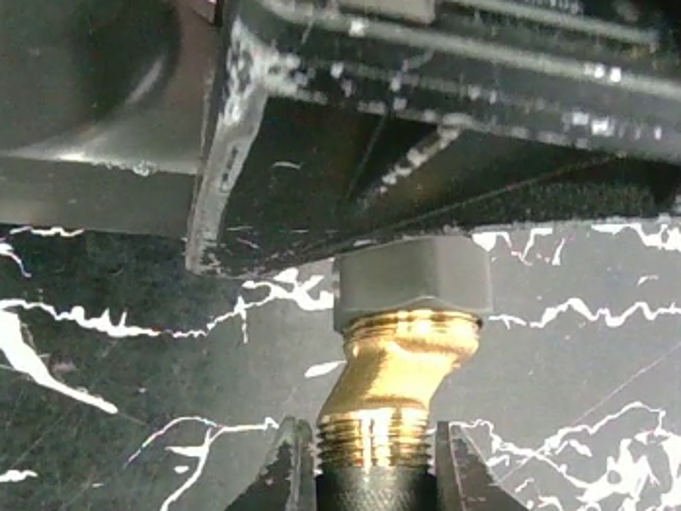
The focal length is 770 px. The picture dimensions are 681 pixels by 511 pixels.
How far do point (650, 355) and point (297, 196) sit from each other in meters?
0.22

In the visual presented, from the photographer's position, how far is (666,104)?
77 millimetres

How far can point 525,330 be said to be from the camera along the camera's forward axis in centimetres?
25.3

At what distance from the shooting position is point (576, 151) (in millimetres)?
99

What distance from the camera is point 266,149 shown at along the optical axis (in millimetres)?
99

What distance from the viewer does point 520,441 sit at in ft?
0.81

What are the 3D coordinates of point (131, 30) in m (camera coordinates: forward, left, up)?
(0.110, 0.028, 0.030)

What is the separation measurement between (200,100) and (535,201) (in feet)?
0.18

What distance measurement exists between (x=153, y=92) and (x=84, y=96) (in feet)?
0.04

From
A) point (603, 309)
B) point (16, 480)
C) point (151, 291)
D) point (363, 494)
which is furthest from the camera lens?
point (603, 309)

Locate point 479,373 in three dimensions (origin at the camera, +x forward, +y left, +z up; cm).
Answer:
(24.0, -4.4, -3.8)

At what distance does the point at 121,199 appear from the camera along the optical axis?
138mm

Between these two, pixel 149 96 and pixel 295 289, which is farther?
pixel 295 289

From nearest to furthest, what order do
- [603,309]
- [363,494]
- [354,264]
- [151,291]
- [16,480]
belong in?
[363,494]
[354,264]
[16,480]
[151,291]
[603,309]

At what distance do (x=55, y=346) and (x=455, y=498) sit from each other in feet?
0.35

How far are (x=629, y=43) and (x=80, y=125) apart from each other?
0.08 meters

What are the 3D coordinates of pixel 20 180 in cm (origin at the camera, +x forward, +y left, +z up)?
(13.1, 5.2, 1.2)

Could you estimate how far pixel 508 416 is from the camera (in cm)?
24.5

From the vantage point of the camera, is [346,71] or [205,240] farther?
[205,240]

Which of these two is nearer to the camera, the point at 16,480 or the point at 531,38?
the point at 531,38

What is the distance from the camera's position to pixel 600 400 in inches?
10.65

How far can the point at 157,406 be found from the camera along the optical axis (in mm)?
182
